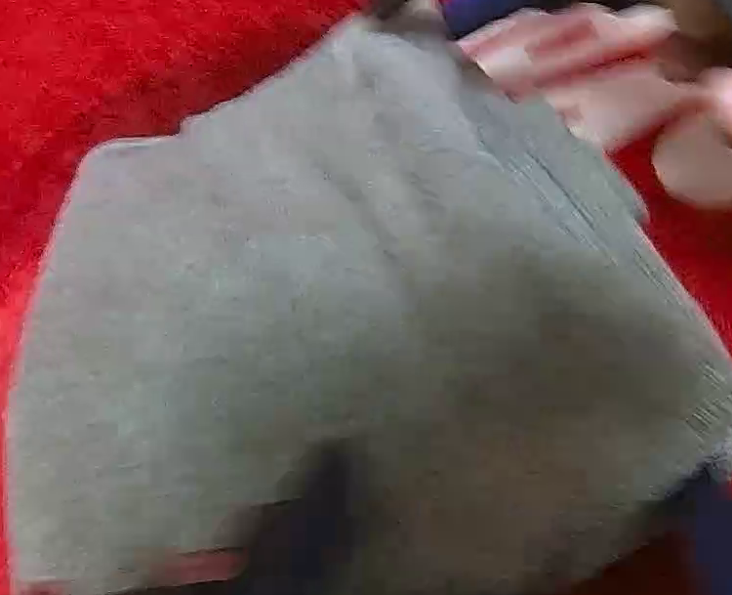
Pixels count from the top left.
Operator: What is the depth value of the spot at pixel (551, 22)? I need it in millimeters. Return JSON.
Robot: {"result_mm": 306}
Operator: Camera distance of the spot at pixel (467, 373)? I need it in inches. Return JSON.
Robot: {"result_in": 5}
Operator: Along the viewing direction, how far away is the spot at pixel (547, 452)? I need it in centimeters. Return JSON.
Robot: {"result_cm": 12}
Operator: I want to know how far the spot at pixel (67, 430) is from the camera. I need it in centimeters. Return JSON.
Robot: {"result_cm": 15}
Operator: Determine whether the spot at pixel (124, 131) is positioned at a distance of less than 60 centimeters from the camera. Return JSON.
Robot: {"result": true}
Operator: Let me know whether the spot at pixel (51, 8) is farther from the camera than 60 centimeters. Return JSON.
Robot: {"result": false}
